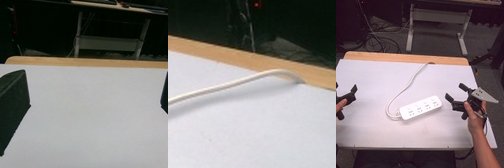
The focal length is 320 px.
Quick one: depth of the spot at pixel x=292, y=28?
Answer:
Around 217.5 cm.
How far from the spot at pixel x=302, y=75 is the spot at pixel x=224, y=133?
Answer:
Around 19.6 cm.
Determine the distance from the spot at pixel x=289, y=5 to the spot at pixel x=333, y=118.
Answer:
Around 181.9 cm.
